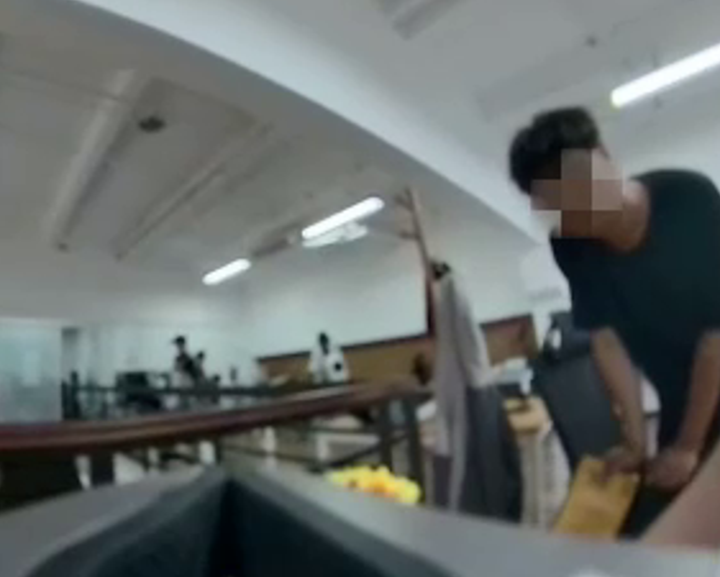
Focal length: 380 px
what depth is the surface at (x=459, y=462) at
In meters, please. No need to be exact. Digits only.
1.35
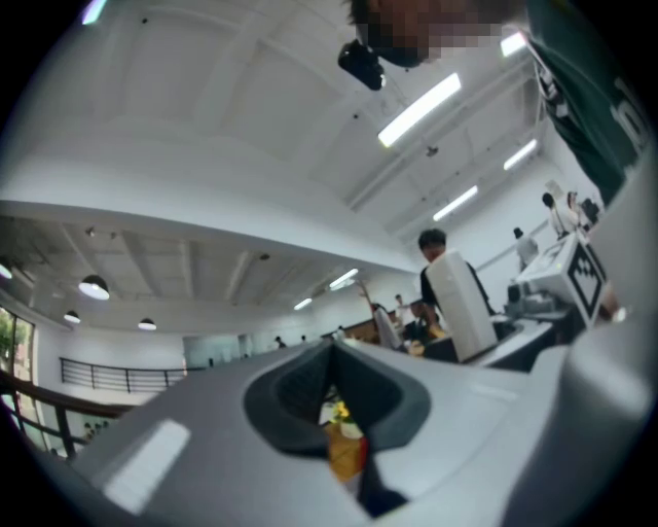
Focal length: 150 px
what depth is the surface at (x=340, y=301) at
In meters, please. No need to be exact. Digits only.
6.29
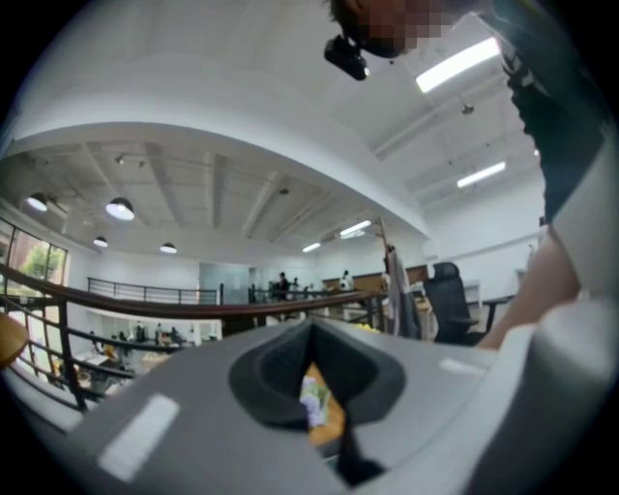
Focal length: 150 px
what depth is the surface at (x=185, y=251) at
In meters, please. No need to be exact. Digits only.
4.64
